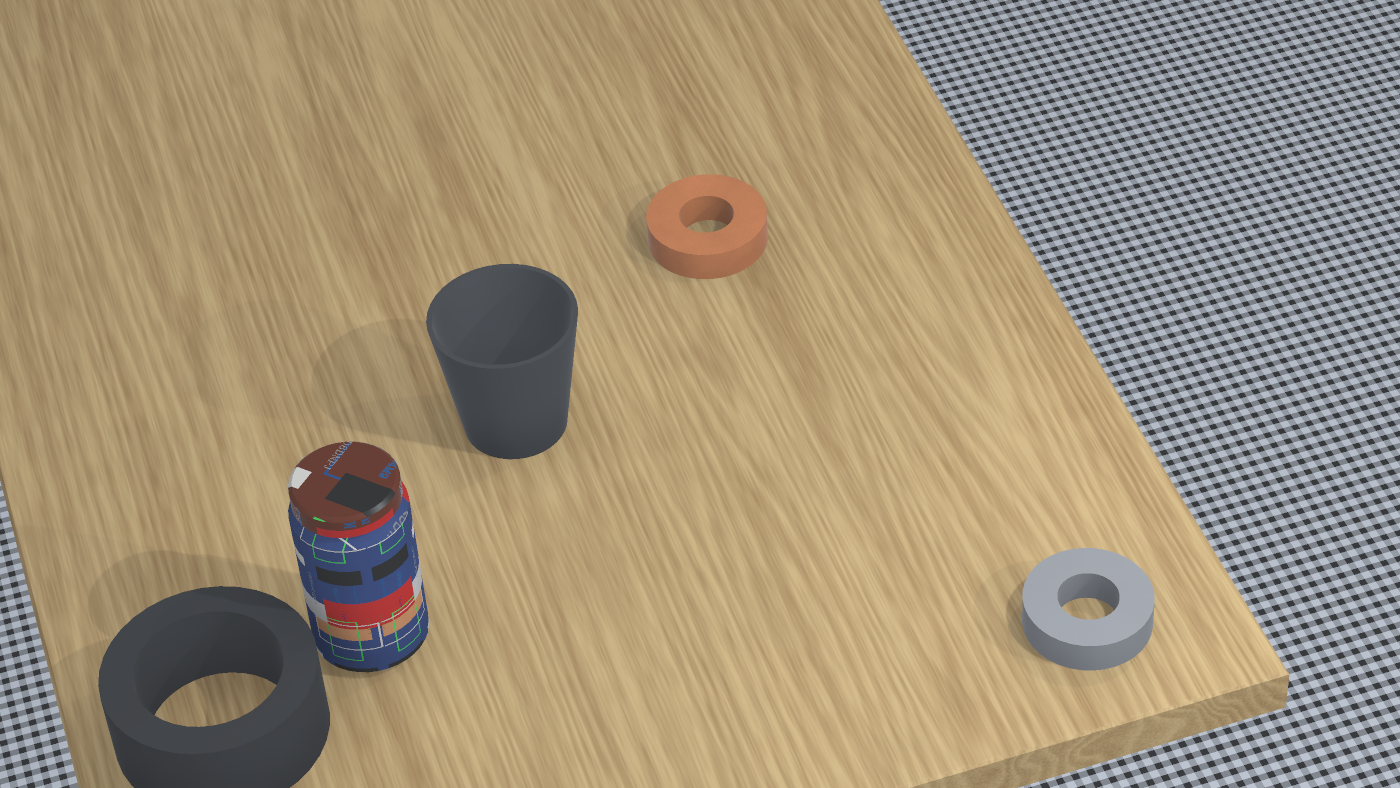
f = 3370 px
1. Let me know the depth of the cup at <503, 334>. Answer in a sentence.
The z-distance from the camera to the cup at <503, 334> is 1.87 metres.
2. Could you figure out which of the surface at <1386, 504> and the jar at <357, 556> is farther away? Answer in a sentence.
Of the surface at <1386, 504> and the jar at <357, 556>, the more remote from the camera is the surface at <1386, 504>.
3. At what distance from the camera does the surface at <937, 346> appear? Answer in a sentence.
The surface at <937, 346> sits 1.90 metres from the camera.
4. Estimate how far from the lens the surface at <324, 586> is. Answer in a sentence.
Seen from the camera, the surface at <324, 586> lies at a depth of 1.70 metres.
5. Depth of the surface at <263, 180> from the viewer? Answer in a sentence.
The scene depth at the surface at <263, 180> is 2.03 metres.
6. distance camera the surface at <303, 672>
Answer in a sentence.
From where the picture was taken, the surface at <303, 672> is about 1.68 metres away.
